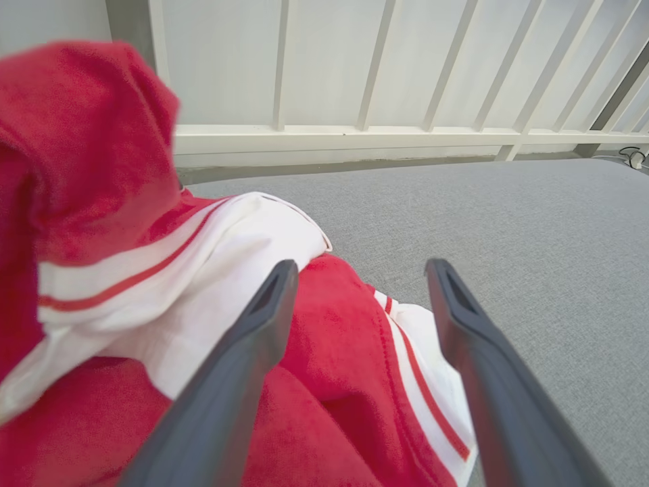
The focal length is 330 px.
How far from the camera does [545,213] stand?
334 millimetres

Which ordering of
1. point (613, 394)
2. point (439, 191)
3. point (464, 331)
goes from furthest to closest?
point (439, 191), point (613, 394), point (464, 331)

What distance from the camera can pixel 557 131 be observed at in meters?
1.036

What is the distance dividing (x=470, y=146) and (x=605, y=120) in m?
0.768

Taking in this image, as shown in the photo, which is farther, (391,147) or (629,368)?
(391,147)

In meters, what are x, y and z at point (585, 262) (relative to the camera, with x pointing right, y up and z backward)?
(0.242, -0.017, -0.286)

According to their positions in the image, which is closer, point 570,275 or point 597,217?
point 570,275

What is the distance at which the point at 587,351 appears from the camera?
0.701ft

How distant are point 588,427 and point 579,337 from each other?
0.068m

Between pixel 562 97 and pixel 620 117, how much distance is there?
46.4 cm

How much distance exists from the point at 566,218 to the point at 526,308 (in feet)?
0.563

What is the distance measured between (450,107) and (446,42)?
0.551 feet

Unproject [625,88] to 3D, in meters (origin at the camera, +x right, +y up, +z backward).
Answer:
(1.133, 0.586, -1.122)

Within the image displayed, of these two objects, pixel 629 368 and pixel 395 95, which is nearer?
pixel 629 368

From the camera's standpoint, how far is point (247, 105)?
2.031ft

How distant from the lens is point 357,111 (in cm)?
75.5

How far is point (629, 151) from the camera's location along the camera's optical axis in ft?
4.642

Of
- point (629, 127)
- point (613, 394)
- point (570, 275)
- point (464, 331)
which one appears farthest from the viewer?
point (629, 127)

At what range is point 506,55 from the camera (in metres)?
0.784

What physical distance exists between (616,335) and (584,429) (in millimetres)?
100

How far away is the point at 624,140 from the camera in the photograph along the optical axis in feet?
4.198

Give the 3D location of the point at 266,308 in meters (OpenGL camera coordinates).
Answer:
(-0.015, -0.017, -0.089)

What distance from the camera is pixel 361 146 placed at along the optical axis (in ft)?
2.502
